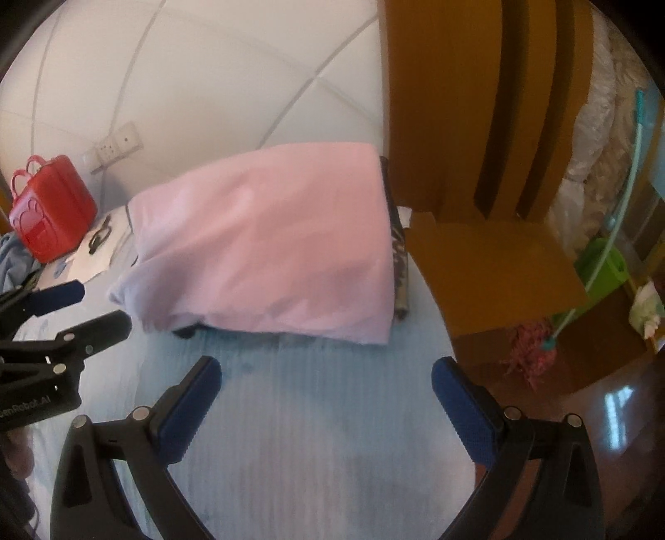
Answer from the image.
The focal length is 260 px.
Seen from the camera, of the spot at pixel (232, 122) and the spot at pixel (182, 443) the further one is the spot at pixel (232, 122).
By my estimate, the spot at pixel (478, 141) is 449 millimetres from the camera.
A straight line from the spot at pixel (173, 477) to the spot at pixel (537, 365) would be 1355 millimetres long.
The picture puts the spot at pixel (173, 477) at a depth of 162 millimetres.
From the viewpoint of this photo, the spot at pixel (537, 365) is 870 millimetres away.
